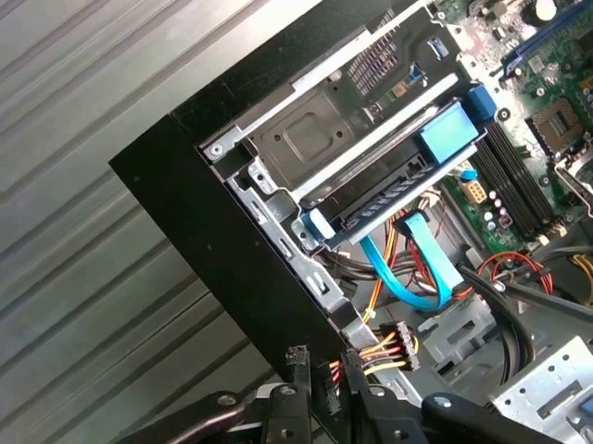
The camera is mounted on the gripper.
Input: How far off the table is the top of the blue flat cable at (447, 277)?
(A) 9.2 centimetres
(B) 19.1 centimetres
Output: (B) 19.1 centimetres
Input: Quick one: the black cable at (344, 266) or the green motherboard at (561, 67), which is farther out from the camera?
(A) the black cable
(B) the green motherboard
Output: (B) the green motherboard
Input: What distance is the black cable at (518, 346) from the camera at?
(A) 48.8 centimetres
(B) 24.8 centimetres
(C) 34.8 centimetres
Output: (B) 24.8 centimetres
